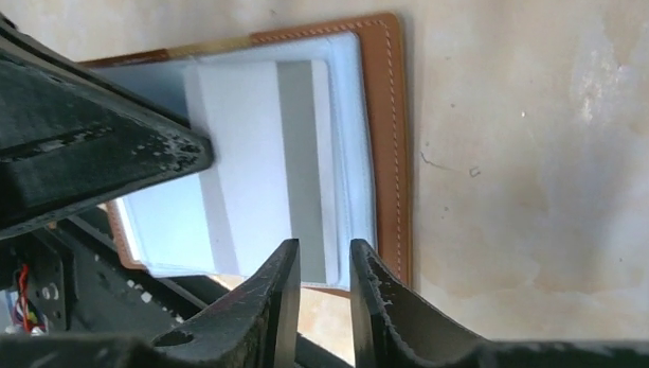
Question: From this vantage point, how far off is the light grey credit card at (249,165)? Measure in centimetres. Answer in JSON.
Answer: {"value_cm": 16.9}

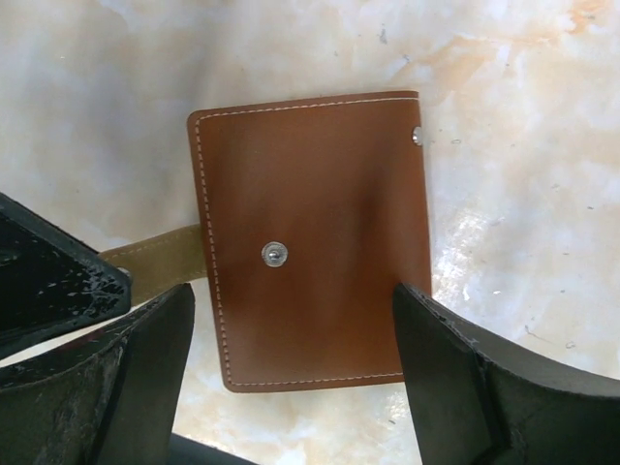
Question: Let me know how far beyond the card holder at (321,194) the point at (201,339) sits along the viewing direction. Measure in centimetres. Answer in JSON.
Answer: {"value_cm": 2.3}

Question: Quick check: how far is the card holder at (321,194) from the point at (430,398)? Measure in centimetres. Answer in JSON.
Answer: {"value_cm": 7.3}

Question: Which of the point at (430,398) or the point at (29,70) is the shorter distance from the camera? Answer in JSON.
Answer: {"value": "point at (430,398)"}

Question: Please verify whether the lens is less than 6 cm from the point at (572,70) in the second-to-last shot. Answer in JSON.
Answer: {"value": false}

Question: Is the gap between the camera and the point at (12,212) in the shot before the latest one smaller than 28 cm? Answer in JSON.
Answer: {"value": true}

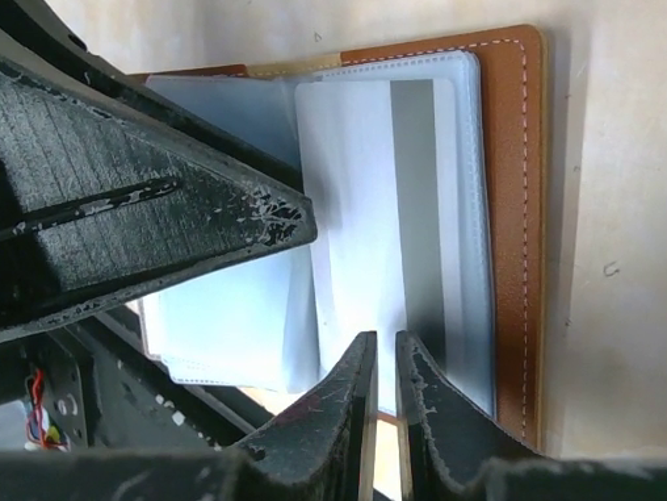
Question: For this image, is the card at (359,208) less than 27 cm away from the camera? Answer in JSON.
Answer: {"value": true}

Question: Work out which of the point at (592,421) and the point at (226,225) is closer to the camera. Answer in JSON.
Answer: {"value": "point at (592,421)"}

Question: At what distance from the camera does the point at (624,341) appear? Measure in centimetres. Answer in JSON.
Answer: {"value_cm": 11.1}

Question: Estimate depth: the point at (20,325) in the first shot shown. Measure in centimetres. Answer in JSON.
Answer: {"value_cm": 44.4}

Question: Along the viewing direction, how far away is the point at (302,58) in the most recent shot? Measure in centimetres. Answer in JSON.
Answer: {"value_cm": 16.9}

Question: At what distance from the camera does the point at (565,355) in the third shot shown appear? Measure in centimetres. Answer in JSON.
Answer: {"value_cm": 12.1}

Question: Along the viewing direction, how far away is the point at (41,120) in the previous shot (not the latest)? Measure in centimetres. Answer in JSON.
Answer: {"value_cm": 16.2}

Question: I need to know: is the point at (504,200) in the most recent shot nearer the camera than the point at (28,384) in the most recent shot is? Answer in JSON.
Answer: {"value": true}

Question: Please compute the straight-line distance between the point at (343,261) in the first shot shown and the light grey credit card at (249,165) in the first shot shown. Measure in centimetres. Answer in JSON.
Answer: {"value_cm": 4.9}

